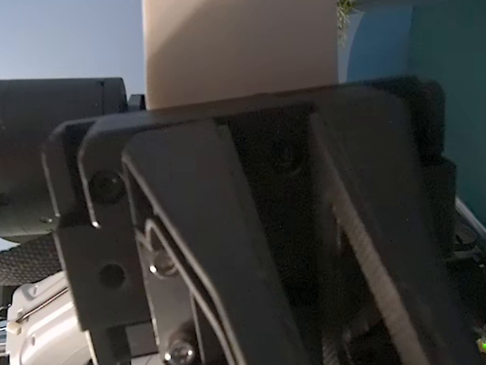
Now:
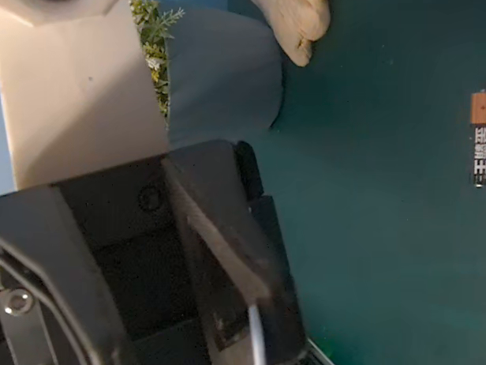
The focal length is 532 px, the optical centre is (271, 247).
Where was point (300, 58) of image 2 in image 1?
out of view
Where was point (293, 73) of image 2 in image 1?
out of view
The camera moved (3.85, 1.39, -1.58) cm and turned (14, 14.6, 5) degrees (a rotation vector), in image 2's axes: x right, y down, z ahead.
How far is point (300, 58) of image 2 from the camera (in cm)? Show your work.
Same point in image 1: out of view, so can't triangulate
Depth by eye ≈ 46.9 cm
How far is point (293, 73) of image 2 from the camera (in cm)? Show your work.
Same point in image 1: out of view, so can't triangulate
Depth by eye ≈ 49.5 cm
